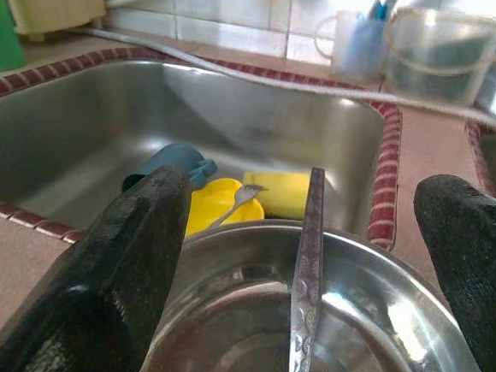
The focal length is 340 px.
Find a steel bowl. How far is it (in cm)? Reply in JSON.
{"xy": [385, 324], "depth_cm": 15.2}
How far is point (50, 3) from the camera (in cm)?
45.9
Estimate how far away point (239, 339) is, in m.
0.154
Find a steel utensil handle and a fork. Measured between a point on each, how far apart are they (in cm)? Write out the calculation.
Steel utensil handle: pixel (308, 264), depth ≈ 15.2 cm
Fork: pixel (246, 192), depth ≈ 39.1 cm
Offset across the image ≈ 4.7 cm
Depth offset = 39.1 - 15.2 = 23.9 cm
Total distance = √(offset across the image² + depth offset²) = √(4.7² + 23.9²) = 24.4 cm
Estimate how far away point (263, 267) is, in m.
0.168
